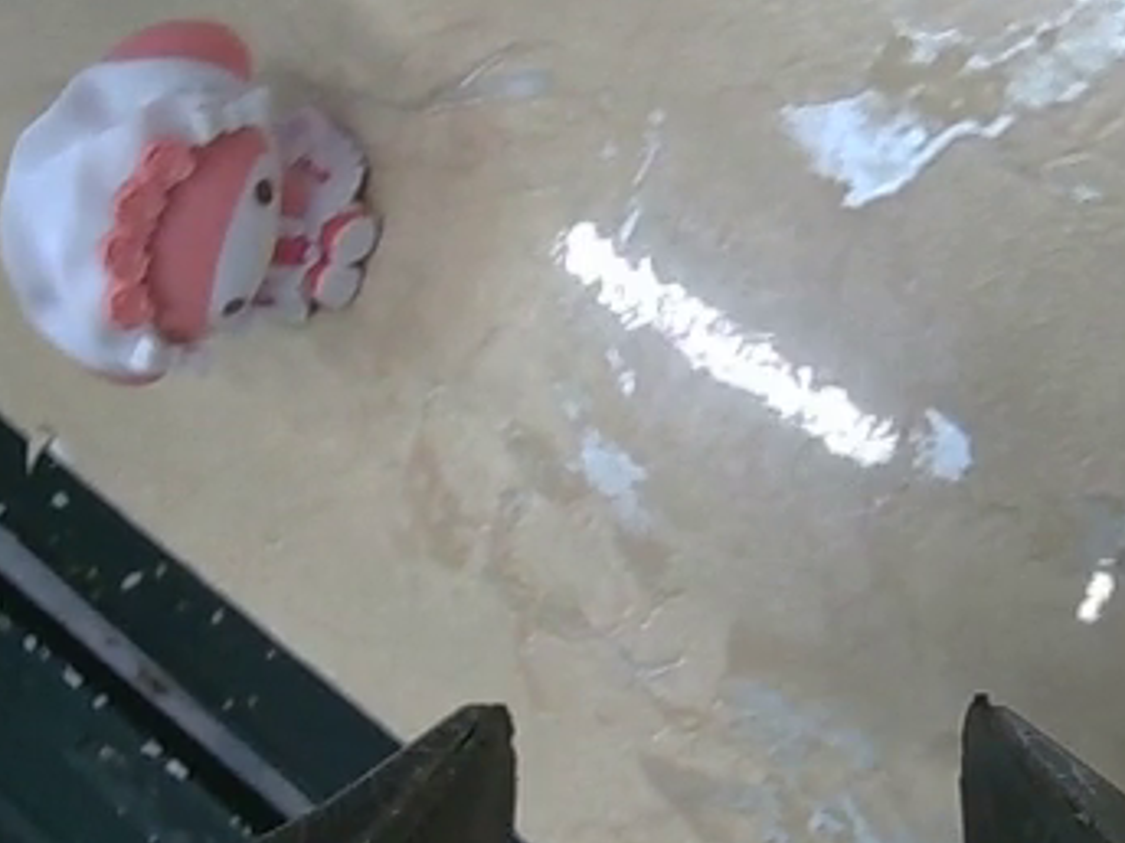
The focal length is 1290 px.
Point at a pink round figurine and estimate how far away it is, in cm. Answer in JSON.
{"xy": [168, 214], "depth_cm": 19.2}
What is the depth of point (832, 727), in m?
0.214
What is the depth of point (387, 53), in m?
0.228
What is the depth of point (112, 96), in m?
0.185
